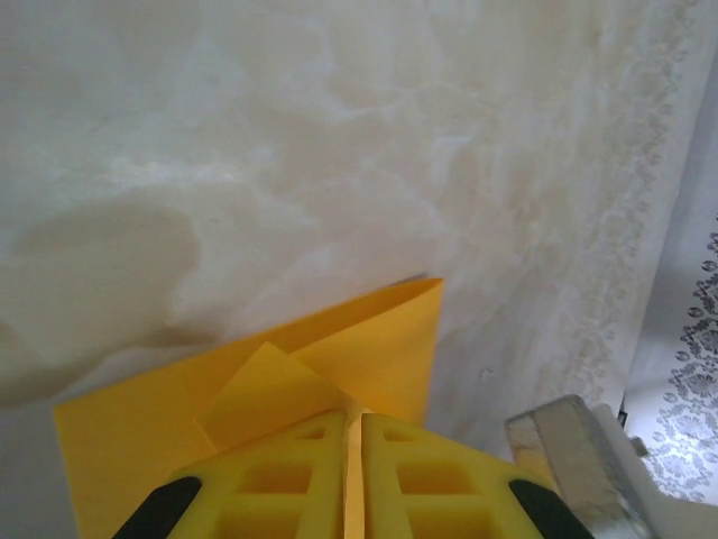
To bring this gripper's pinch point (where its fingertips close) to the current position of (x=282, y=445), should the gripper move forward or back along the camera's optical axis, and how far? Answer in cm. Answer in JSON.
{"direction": "back", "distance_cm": 1.9}

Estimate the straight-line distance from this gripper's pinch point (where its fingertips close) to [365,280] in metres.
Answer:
0.037

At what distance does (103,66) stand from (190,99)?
0.041ft

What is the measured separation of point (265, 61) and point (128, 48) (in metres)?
0.023

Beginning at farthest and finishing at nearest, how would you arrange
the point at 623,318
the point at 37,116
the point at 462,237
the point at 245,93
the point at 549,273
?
the point at 623,318 > the point at 549,273 > the point at 462,237 > the point at 245,93 > the point at 37,116

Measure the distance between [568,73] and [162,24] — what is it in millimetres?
167

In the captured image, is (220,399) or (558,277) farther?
(558,277)

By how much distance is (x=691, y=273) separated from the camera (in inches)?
21.08

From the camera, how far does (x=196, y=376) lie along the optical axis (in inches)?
3.10

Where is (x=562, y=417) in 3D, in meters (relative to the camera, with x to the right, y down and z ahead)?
(0.058, 0.040, 0.121)

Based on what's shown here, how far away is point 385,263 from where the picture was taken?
0.378 ft

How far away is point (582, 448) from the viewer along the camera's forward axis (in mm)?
111

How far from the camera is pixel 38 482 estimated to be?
0.065 metres

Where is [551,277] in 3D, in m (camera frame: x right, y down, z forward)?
(0.100, 0.002, 0.220)

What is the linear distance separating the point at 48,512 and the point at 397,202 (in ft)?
0.302

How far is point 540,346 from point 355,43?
0.642 ft

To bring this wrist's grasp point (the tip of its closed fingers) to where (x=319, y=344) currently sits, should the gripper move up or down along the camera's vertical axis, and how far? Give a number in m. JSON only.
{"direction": "up", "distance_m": 0.018}

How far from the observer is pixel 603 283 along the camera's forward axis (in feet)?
1.021

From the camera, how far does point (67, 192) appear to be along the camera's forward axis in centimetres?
5.9

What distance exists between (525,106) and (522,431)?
0.108m

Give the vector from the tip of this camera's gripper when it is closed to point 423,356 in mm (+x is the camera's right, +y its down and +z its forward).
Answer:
(21, -9, 41)

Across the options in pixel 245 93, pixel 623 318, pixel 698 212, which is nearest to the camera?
pixel 245 93

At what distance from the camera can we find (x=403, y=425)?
84mm

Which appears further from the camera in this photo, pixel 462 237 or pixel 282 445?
pixel 462 237

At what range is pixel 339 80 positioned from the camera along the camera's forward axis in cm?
8.9

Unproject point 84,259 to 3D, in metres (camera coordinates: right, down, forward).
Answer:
(-0.038, -0.002, 0.062)

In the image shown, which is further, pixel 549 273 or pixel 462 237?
pixel 549 273
